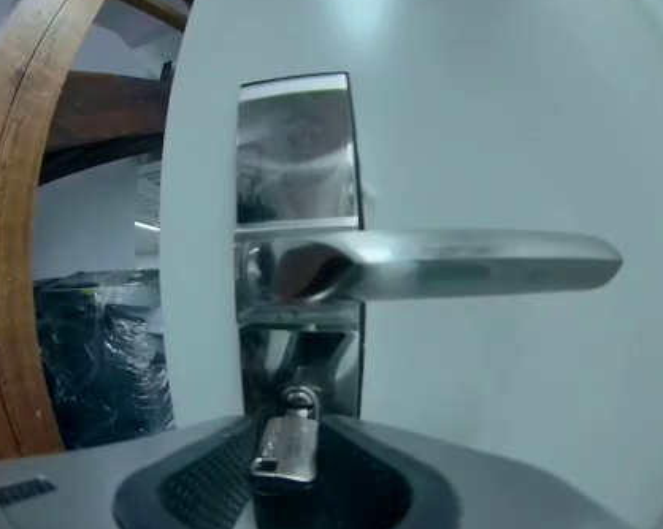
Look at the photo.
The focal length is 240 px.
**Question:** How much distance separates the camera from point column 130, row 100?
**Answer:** Looks like 502 millimeters.

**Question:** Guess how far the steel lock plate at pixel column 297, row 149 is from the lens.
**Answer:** I'd estimate 112 millimeters.

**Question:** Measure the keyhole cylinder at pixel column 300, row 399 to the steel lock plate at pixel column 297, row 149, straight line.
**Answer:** Somewhere around 123 millimeters.

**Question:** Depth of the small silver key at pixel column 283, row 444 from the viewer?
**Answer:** Depth: 88 millimeters.

